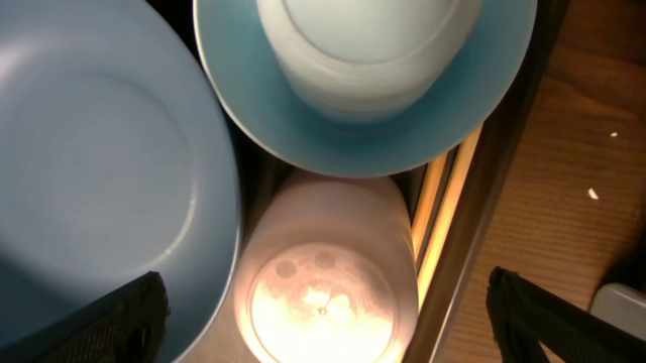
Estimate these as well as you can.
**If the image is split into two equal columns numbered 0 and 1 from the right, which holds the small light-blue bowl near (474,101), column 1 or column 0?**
column 0

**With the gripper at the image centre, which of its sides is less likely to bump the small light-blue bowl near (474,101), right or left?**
left

